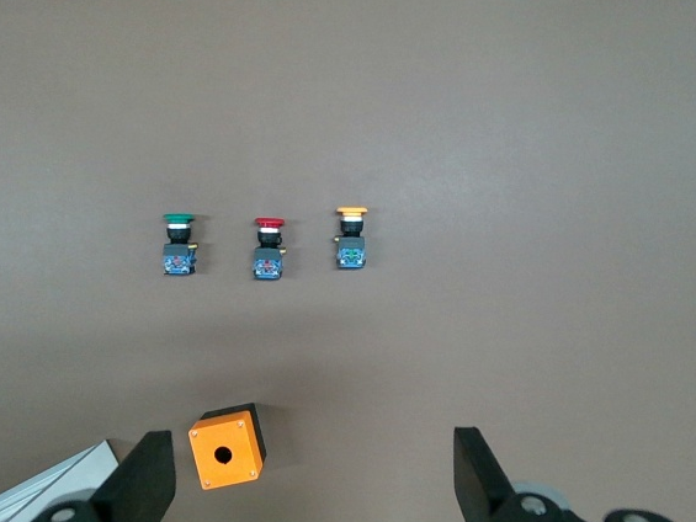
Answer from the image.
Q: distance camera the surface at 1,95
(a) 1.048 m (b) 0.622 m (c) 2.972 m (d) 1.765 m
A: (b) 0.622 m
Q: What depth would a depth sensor at the camera report for the surface at 246,373?
(a) 1.881 m (b) 1.098 m (c) 0.641 m
A: (c) 0.641 m
Q: What is the distance between the surface at 1,95 and the surface at 671,80, measured point to point?
(a) 0.875 m (b) 1.467 m
A: (a) 0.875 m
Q: How far is the surface at 83,147 from where the picture was taken?
(a) 1.277 m (b) 0.625 m
A: (b) 0.625 m
Q: What depth does the camera see the surface at 671,80 at?
(a) 0.283 m (b) 0.131 m (c) 1.325 m (d) 0.613 m
A: (d) 0.613 m
Q: What's the length of the vector from the surface at 246,373 to the surface at 83,147?
(a) 0.079 m (b) 0.171 m (c) 0.371 m
A: (c) 0.371 m
Q: Please verify whether the lens is less than 1 m from the surface at 306,446.
(a) Yes (b) No
A: (a) Yes
